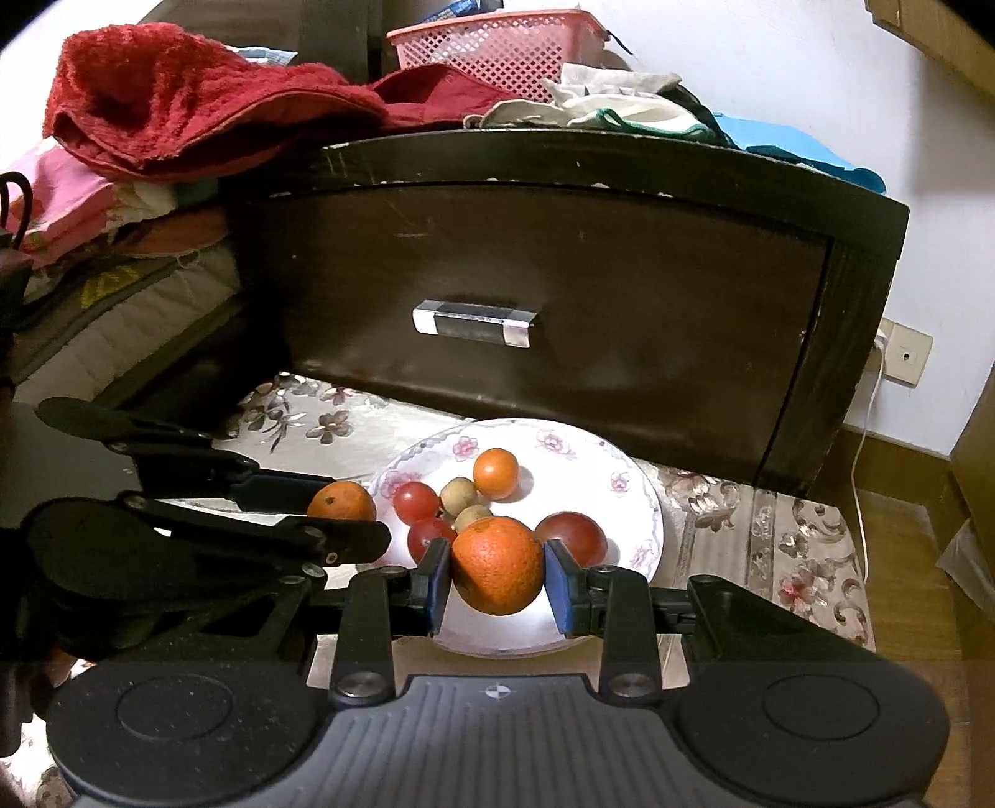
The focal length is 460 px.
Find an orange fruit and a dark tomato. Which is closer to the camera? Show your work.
Orange fruit: pixel (499, 570), depth ~ 12.4 cm
Dark tomato: pixel (585, 539), depth ~ 23.1 cm
Depths: 12.4 < 23.1
Closer: orange fruit
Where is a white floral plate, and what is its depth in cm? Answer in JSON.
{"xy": [571, 470], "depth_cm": 30.9}
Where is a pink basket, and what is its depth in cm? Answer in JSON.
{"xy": [509, 48], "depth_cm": 36.2}
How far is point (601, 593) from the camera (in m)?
0.097
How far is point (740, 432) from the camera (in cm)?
29.1
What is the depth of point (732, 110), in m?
0.429
